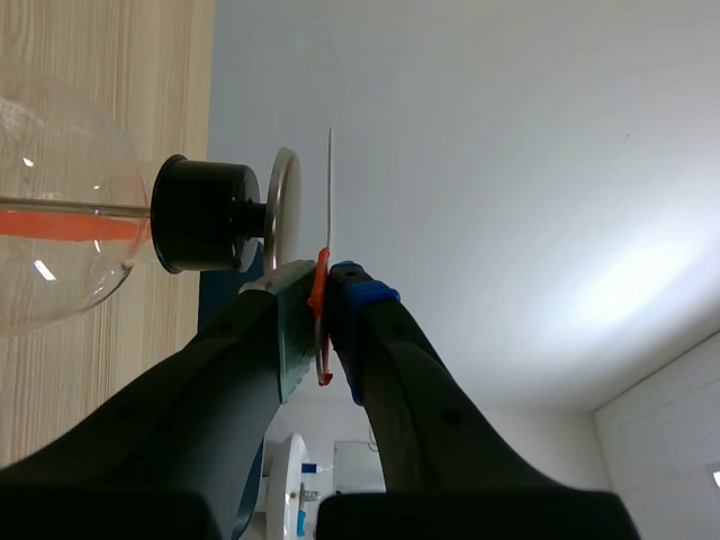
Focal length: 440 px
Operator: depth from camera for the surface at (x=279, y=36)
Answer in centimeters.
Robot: 91 centimeters
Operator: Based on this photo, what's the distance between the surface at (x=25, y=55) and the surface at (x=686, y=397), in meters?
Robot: 2.61 meters
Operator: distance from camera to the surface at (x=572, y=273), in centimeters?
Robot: 157 centimeters
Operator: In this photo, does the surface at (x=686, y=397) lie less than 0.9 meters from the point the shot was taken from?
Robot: no
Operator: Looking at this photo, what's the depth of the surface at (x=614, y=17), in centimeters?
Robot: 89 centimeters
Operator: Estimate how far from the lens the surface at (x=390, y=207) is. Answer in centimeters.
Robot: 132 centimeters
